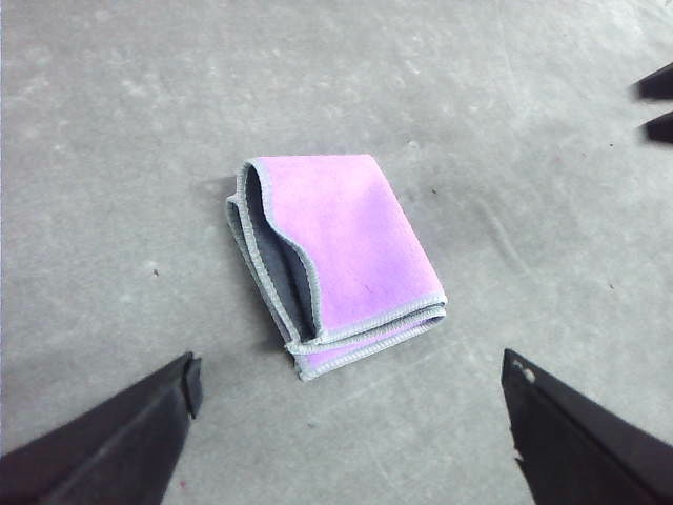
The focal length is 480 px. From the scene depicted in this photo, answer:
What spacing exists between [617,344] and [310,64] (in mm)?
331

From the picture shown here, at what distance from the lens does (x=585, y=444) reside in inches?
3.51

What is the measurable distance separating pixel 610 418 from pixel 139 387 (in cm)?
9.8

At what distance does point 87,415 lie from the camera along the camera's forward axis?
0.094 meters

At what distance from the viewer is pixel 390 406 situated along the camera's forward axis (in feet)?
0.924

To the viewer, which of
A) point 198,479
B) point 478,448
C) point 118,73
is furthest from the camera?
point 118,73

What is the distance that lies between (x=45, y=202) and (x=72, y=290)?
57 millimetres

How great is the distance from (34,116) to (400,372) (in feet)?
0.899

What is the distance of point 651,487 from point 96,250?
0.893ft

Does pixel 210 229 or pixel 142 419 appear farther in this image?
pixel 210 229

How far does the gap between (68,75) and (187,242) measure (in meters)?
0.144

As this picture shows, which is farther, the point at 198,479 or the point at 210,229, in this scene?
the point at 210,229

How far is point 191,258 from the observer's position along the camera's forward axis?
0.933ft

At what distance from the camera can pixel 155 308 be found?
0.263 metres

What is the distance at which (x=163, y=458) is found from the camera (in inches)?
4.20

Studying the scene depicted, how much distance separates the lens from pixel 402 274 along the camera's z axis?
0.291 metres

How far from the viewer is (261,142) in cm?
34.3

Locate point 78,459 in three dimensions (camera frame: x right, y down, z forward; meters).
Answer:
(-0.044, 0.034, 0.078)

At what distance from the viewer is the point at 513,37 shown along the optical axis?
21.28 inches

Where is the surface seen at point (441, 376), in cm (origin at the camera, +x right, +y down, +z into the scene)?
(5.8, 7.9, 30.3)

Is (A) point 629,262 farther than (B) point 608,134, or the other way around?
(B) point 608,134

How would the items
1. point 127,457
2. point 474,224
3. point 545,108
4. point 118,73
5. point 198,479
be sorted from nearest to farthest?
point 127,457 < point 198,479 < point 118,73 < point 474,224 < point 545,108

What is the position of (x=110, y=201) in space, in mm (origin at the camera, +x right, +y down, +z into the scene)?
(-141, -30, 284)
